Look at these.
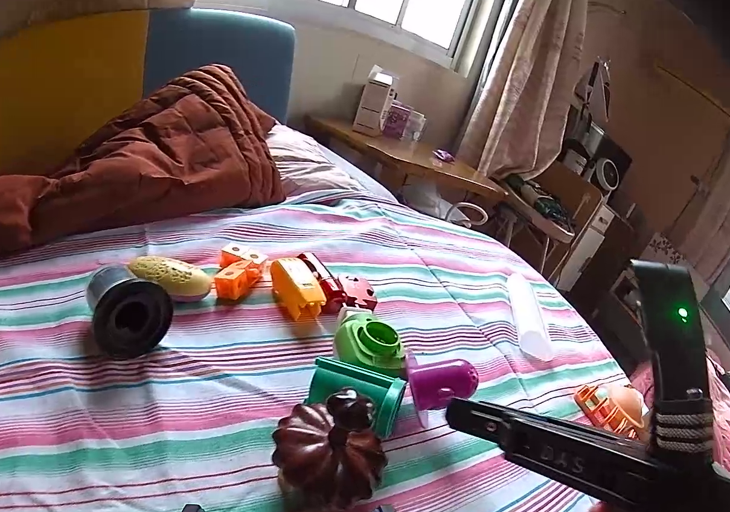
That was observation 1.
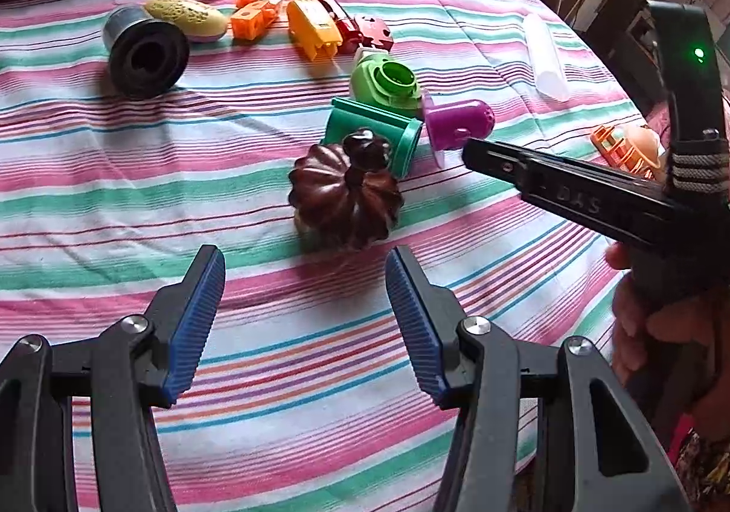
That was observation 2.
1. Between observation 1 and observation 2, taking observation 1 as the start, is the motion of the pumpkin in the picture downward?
no
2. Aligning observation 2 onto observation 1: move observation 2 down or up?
down
